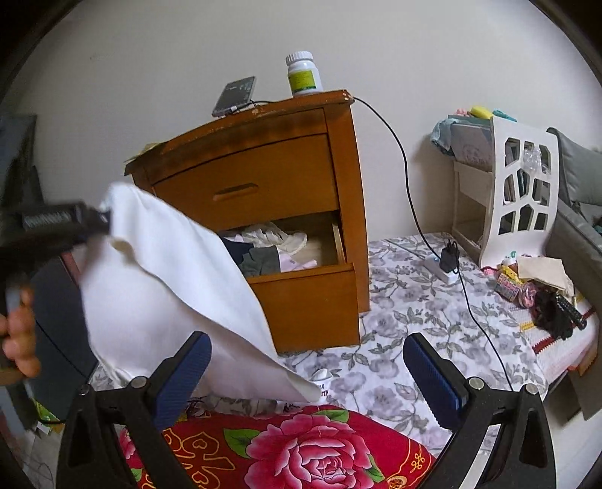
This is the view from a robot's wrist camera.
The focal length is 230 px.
The pill bottle at x=304, y=77 lies at roughly 0.31 meters from the camera.
In this image, the depth of the small white printed sock at x=323, y=378 is roughly 0.42 meters.
The picture puts the phone at x=235, y=96 at a depth of 0.36 meters.
The charger at x=448, y=260 appears at a camera distance of 0.55 meters.
The z-distance from the camera to the red floral blanket at x=301, y=448 is 0.19 meters.
In this image, the depth of point x=425, y=325 is roughly 0.48 meters.
Between point x=488, y=374 and point x=369, y=233, the lens is nearest to point x=488, y=374.
